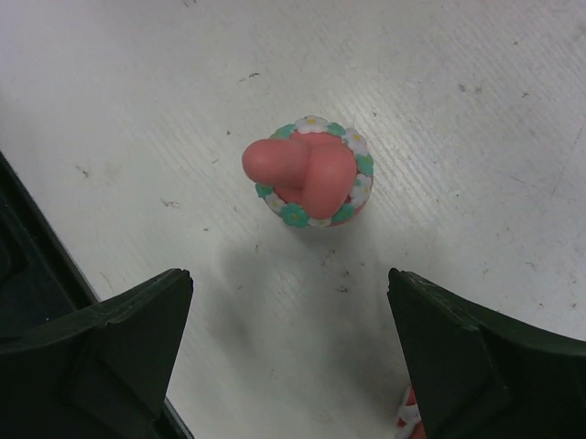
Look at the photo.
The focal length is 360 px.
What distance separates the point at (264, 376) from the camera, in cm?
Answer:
18.1 cm.
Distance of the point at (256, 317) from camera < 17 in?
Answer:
Yes.
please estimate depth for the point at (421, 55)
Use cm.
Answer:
16.2 cm.
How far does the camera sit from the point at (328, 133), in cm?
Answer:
12.2 cm.
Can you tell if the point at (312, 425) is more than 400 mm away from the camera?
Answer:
No.
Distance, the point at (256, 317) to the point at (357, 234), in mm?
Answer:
65 mm.
